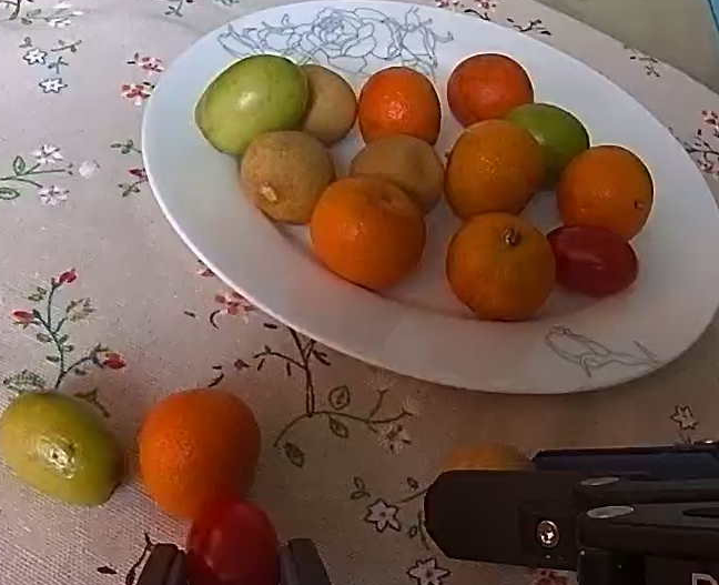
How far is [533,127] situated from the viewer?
269mm

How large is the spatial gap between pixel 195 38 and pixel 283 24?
0.118ft

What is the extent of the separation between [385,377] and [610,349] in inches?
2.59

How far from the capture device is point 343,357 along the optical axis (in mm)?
226

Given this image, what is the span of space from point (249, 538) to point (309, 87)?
0.513 ft

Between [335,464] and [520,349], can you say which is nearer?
[335,464]

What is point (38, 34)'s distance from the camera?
11.83 inches

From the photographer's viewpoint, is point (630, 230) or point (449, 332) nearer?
point (449, 332)

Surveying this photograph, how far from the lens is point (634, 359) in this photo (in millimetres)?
227

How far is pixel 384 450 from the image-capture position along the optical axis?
209 mm

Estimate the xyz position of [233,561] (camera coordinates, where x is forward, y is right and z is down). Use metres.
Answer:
(0.139, -0.022, 0.047)

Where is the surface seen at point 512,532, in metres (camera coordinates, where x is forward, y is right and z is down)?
(0.154, 0.030, 0.046)

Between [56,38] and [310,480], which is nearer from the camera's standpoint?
[310,480]

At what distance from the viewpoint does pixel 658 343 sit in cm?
23.4

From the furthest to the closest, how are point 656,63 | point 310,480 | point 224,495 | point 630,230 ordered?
1. point 656,63
2. point 630,230
3. point 310,480
4. point 224,495

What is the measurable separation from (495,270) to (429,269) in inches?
1.07

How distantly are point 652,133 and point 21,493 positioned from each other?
265mm

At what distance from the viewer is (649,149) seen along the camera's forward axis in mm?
310

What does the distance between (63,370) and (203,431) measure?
0.055 metres

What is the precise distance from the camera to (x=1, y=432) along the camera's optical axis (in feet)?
0.561

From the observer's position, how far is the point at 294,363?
22.1cm

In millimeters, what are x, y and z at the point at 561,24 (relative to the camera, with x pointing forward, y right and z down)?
(377, 99, -128)

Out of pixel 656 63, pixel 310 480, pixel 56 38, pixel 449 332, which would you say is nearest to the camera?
pixel 310 480
